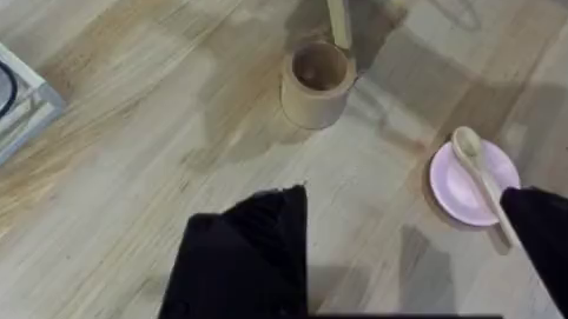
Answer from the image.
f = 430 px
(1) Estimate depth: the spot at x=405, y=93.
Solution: Roughly 40.0 cm.
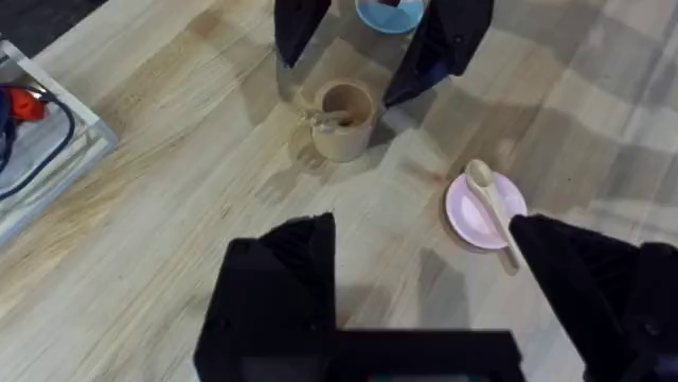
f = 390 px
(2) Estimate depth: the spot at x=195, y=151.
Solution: Roughly 37.3 cm.
